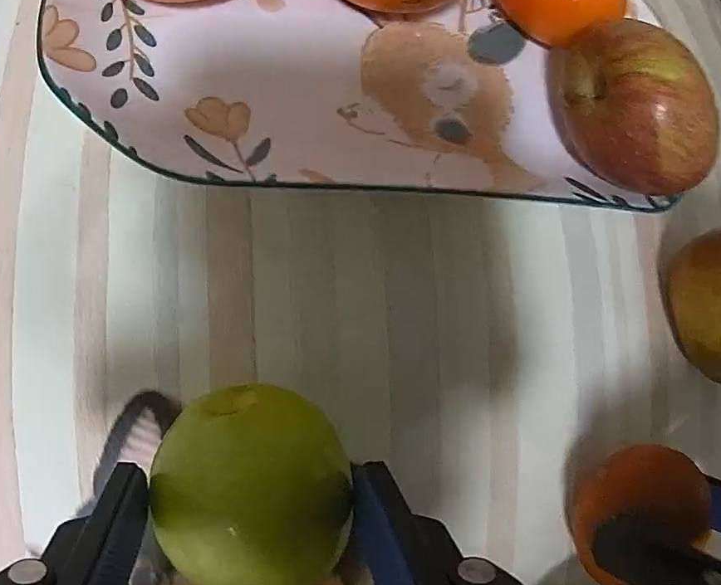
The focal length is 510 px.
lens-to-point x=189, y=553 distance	9.5 cm
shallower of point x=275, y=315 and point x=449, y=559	point x=449, y=559
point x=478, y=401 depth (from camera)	17.2 cm
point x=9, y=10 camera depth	15.3 cm
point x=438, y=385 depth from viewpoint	16.9 cm
